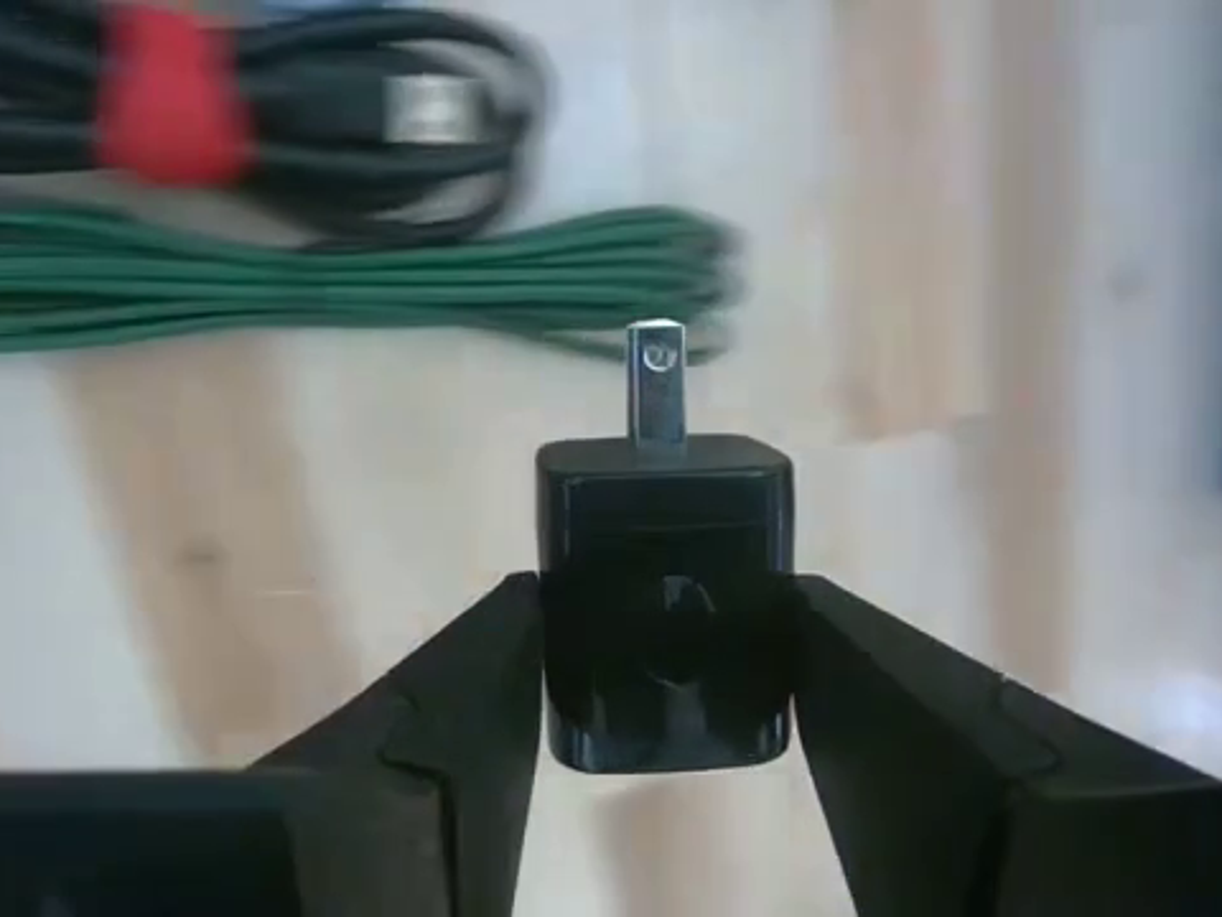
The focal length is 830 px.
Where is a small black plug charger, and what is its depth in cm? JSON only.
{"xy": [660, 599], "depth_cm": 9.7}
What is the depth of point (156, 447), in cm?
16.7
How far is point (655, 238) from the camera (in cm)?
18.4
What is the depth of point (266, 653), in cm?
18.3
